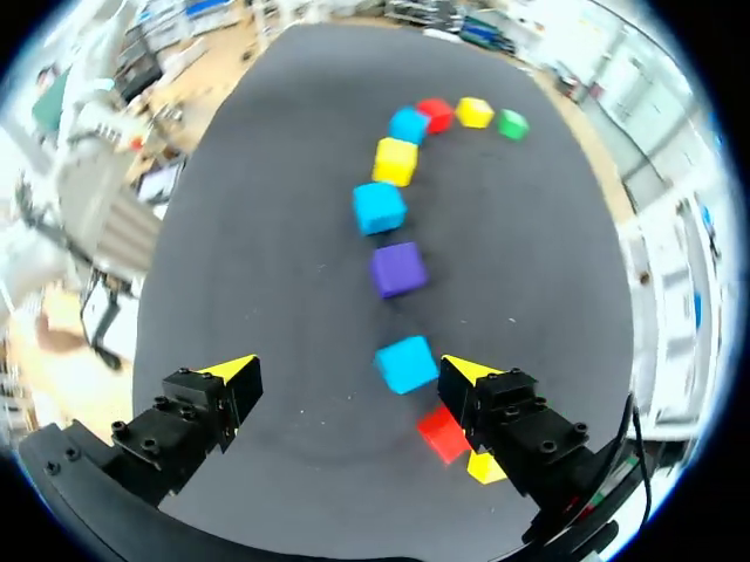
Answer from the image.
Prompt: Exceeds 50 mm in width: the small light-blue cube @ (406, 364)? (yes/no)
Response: no

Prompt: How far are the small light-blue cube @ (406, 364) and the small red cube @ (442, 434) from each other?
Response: 58 mm

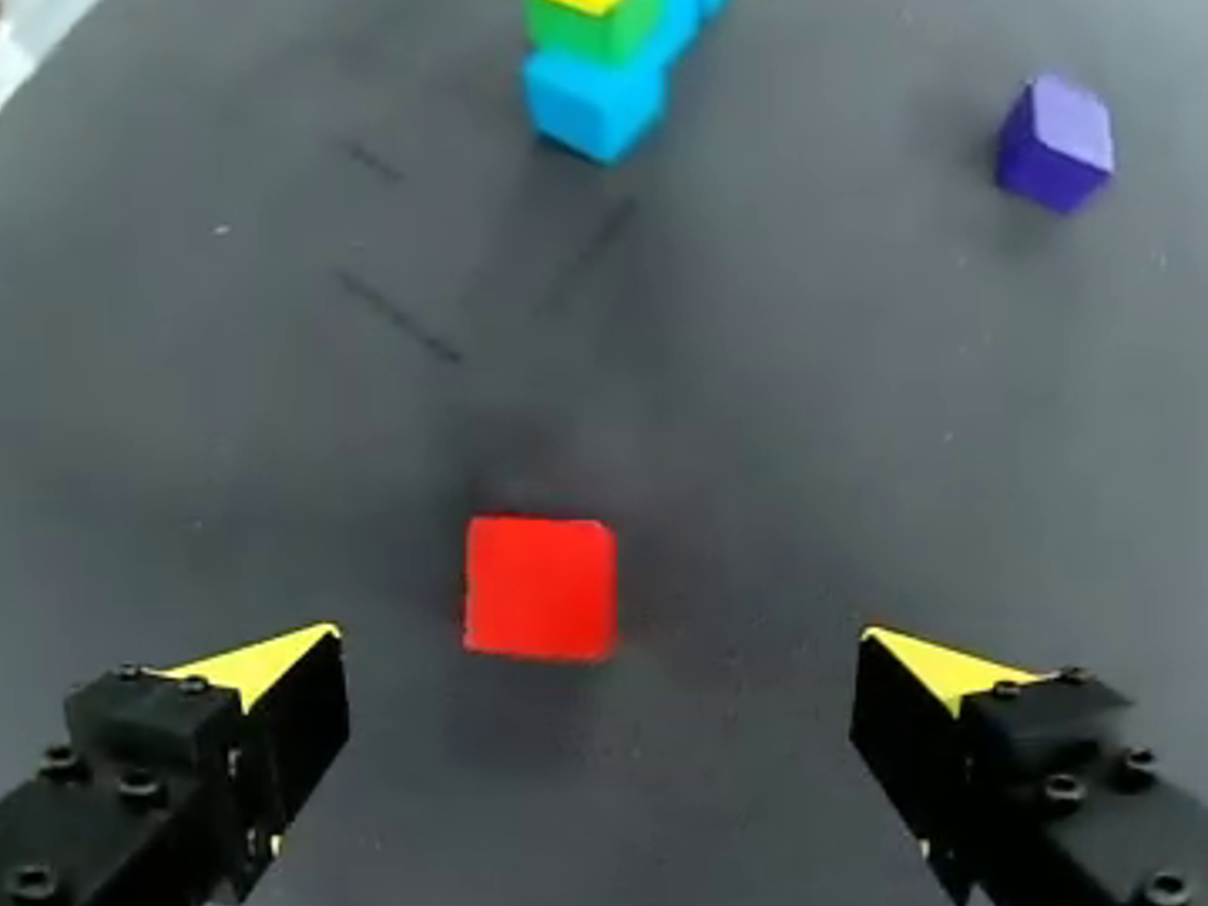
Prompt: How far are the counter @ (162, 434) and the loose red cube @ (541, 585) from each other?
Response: 142 mm

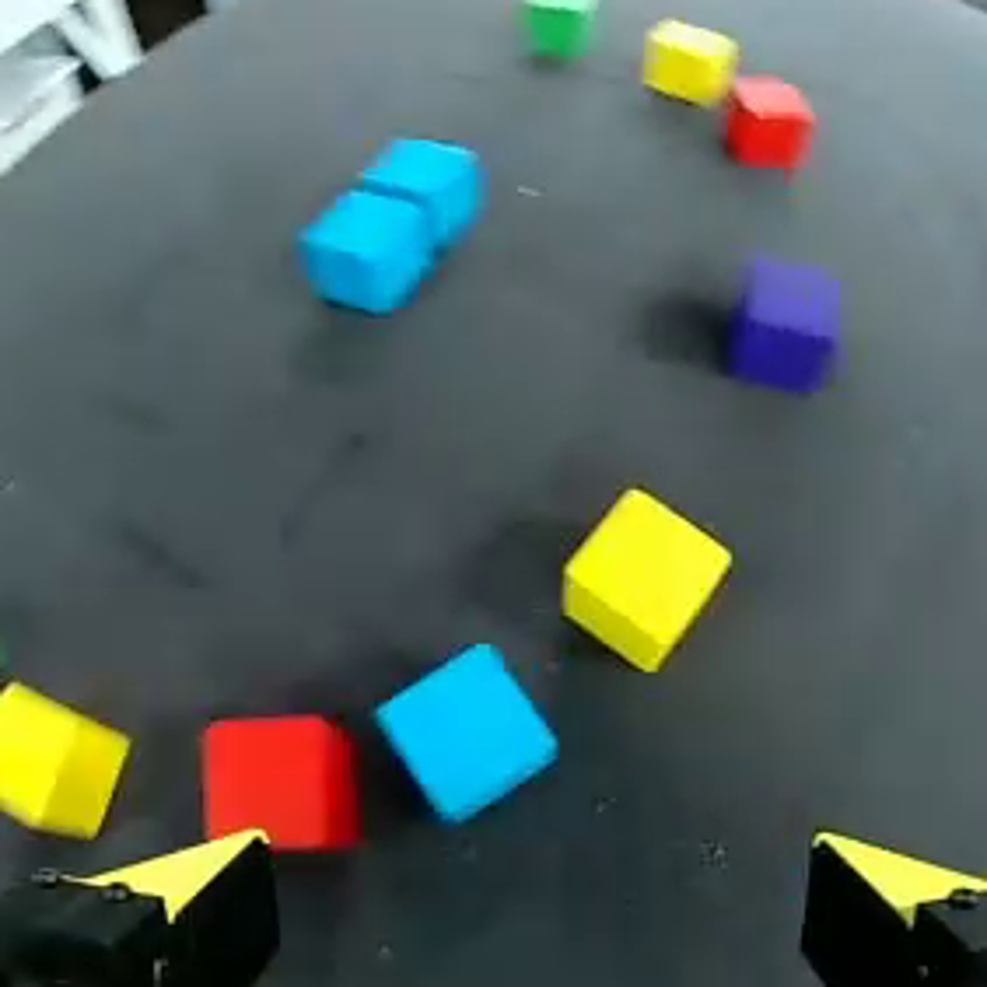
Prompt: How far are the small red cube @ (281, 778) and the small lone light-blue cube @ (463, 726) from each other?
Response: 45 mm

